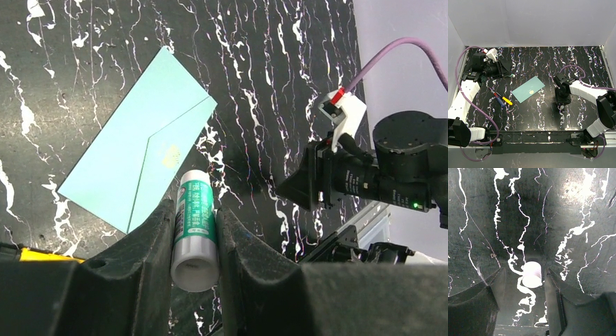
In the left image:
Query: Please report the distance between the lens and the spot at [383, 129]. Answer in metres. Answer in JSON.
Result: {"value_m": 0.331}
Query: How far apart, point to point, are the spot at [156, 91] and the spot at [341, 157] (metres)? Answer in JSON.
Result: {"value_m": 0.256}
Query: From the camera, how far is the green-and-white glue stick seen at [194, 233] (metres)? Answer in JSON.
Result: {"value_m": 0.123}
Query: Of the two, the spot at [341, 157] and the spot at [39, 124], which one is farther back? Answer in JSON.
Result: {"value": "spot at [341, 157]"}
Query: What distance separates the spot at [225, 107] from the camera (metres)? Answer in JSON.
Result: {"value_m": 0.453}
